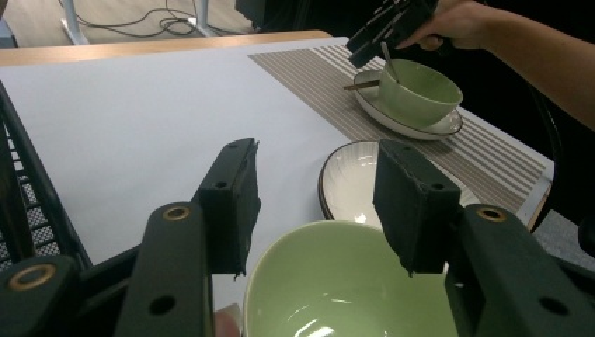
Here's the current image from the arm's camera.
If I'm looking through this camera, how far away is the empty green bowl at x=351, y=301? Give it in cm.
Approximately 19.4cm.
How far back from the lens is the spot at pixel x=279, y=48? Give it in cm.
Maybe 57.3cm.
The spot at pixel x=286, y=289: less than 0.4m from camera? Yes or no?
yes
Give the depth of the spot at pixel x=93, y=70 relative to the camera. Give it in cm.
It's roughly 37.9cm from the lens.
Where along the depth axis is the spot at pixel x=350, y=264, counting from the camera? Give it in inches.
The camera is 7.5in from the spot at pixel x=350, y=264.
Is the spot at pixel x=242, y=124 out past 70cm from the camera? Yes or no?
no
